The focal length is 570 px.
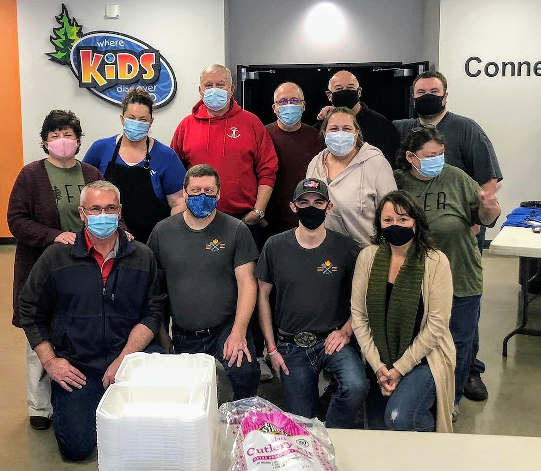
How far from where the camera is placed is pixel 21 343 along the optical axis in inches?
162

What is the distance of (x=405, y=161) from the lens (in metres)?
2.83

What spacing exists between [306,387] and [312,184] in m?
0.94

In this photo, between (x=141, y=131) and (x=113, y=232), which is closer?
(x=113, y=232)

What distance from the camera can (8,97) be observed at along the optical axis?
24.2ft

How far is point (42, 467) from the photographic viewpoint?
259cm

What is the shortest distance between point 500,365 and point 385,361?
173cm

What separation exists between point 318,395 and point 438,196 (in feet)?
3.93

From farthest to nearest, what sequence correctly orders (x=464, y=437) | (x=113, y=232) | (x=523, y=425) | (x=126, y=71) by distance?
(x=126, y=71) → (x=523, y=425) → (x=113, y=232) → (x=464, y=437)

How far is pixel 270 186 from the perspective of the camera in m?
3.36

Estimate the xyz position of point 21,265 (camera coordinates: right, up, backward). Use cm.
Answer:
(-125, -15, -286)

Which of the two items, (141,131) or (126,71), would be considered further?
(126,71)

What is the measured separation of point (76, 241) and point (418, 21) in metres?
6.56

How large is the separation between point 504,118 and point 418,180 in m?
4.85

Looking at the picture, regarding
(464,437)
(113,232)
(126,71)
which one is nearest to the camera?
(464,437)

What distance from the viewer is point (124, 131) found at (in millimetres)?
3070

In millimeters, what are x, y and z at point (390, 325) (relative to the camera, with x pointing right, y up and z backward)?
(507, -381, -2402)

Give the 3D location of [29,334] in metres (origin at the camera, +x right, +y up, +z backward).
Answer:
(-1.09, -0.45, -2.57)

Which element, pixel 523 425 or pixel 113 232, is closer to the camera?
pixel 113 232

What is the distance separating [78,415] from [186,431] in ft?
5.97

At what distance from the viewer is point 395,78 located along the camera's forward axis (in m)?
7.46

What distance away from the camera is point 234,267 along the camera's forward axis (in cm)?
278

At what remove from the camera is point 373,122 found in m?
3.34
